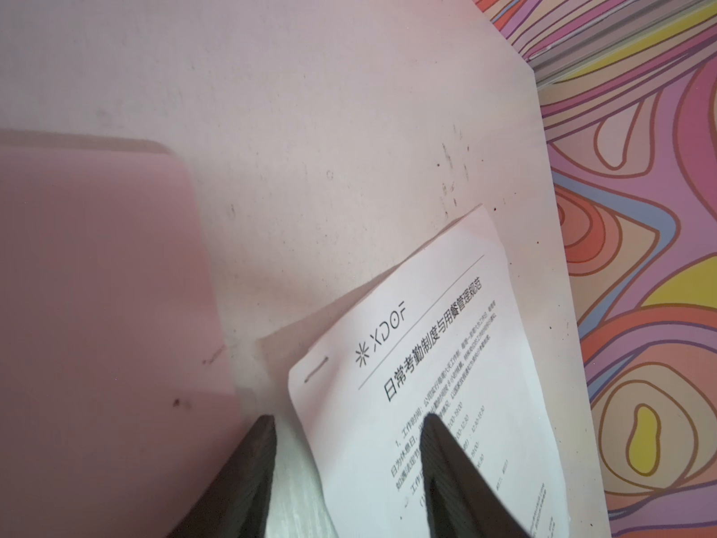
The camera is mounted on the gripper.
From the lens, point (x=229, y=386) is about 3.6 in away.
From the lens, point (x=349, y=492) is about 4.7 in away.
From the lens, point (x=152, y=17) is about 3.4 in away.
